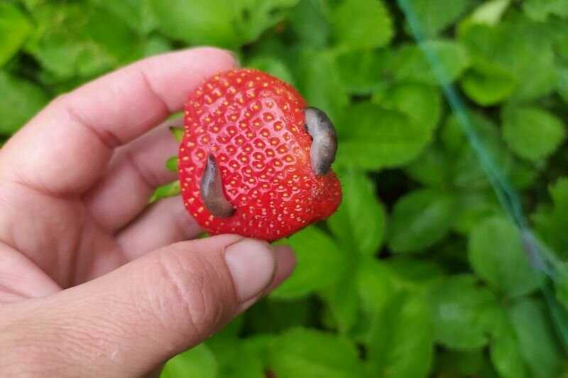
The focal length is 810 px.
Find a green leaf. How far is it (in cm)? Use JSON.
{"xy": [379, 138], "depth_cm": 28.3}
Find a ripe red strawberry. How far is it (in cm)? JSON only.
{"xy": [255, 157], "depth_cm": 21.4}
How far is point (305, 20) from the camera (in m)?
0.311
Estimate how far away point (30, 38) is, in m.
0.320
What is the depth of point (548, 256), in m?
0.259
